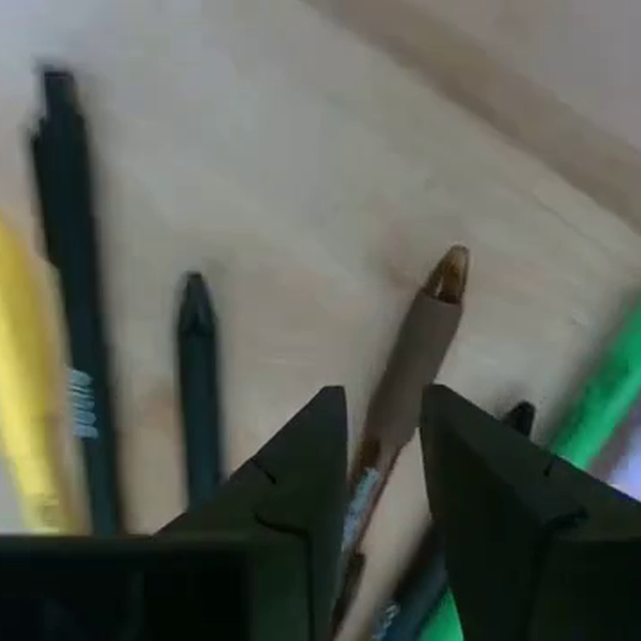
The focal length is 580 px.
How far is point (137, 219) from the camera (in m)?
0.129
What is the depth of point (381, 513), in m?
0.145
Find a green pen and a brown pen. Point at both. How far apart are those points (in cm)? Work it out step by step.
Green pen: pixel (620, 387), depth ~ 11.9 cm
Brown pen: pixel (408, 371), depth ~ 12.8 cm
Offset in the image plane ~ 4.3 cm
Depth offset = 12.8 - 11.9 = 0.9 cm
Distance = sqrt(offset in the image plane**2 + depth offset**2) = sqrt(4.3**2 + 0.9**2) = 4.4 cm
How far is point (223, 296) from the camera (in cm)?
13.2
